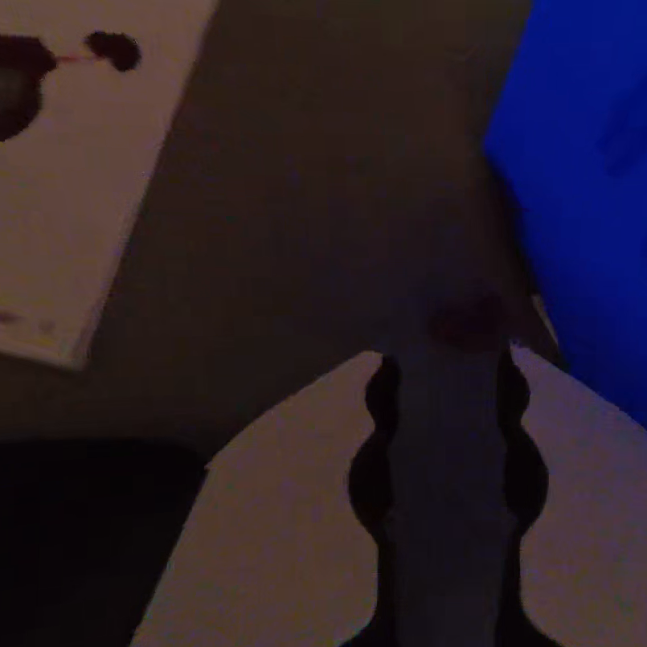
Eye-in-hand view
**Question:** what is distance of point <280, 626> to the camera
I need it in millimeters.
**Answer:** about 70 mm

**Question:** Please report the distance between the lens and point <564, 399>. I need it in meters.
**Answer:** about 0.101 m

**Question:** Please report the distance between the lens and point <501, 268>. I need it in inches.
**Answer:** about 7.1 in

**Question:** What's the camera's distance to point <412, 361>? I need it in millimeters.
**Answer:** about 168 mm

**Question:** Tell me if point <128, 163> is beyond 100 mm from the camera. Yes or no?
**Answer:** yes

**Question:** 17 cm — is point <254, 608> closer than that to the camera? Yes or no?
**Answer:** yes

